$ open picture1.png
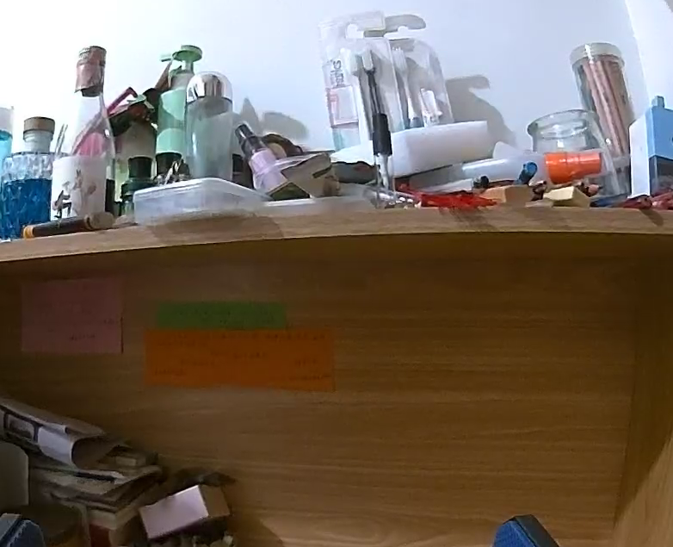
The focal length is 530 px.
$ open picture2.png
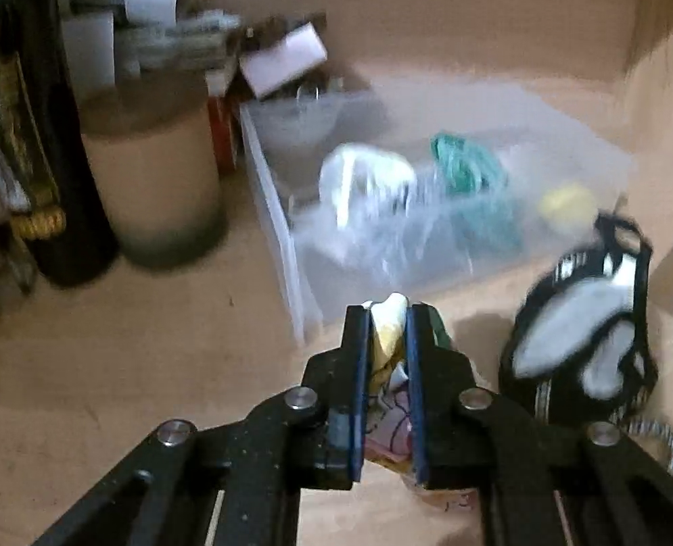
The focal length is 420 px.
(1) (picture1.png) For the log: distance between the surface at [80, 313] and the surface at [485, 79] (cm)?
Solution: 51.5 centimeters.
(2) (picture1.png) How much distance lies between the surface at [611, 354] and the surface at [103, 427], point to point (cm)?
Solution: 56.0 centimeters.
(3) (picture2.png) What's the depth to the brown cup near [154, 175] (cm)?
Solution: 22.0 centimeters.
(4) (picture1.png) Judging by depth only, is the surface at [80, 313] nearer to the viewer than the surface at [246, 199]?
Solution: Nope.
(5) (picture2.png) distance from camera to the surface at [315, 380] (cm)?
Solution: 9.5 centimeters.
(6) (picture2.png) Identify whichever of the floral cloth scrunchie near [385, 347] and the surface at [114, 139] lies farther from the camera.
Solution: The surface at [114, 139].
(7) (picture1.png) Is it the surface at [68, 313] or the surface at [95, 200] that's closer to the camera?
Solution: The surface at [95, 200].
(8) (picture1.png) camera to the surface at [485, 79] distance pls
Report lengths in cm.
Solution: 52.9 centimeters.
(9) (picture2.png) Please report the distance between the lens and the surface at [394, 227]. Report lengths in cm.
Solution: 19.6 centimeters.
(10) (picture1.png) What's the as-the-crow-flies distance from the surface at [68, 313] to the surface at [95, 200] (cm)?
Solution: 24.4 centimeters.
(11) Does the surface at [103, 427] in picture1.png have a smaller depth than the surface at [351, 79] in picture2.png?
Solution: Nope.
